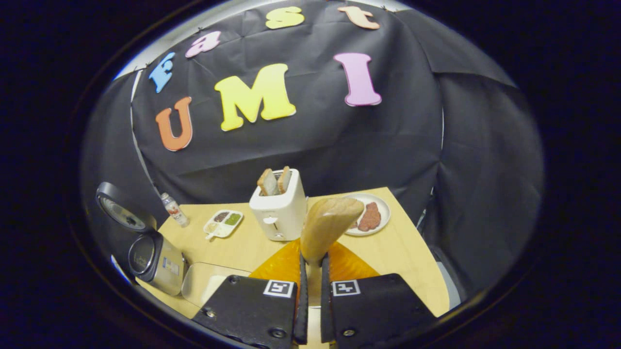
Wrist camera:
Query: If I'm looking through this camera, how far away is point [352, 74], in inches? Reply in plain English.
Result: The depth of point [352, 74] is 20.8 inches.
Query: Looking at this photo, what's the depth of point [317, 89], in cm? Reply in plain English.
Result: In camera coordinates, point [317, 89] has a depth of 57.2 centimeters.
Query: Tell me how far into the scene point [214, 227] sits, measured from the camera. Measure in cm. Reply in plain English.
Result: The depth of point [214, 227] is 50.7 centimeters.
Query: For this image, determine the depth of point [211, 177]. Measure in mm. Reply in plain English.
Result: Point [211, 177] has a depth from the camera of 705 millimeters.
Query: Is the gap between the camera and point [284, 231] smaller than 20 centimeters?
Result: no
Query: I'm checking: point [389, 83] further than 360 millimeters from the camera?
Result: yes
